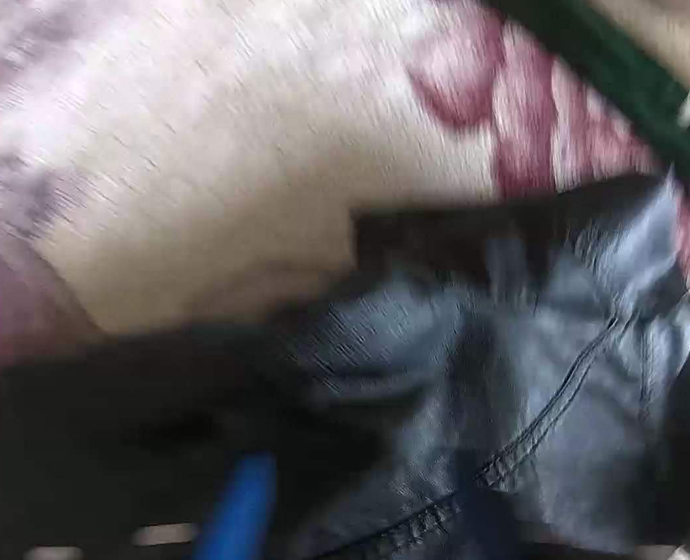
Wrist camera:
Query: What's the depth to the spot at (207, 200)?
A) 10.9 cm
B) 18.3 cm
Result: B)
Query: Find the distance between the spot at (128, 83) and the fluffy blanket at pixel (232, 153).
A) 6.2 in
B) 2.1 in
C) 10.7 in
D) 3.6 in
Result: D)
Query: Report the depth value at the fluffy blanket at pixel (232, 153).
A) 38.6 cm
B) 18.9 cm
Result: B)
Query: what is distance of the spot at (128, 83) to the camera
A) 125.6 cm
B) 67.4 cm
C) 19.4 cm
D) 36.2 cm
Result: C)
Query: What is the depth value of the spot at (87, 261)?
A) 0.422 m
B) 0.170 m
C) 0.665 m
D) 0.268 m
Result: B)
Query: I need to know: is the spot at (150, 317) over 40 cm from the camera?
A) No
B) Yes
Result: A)
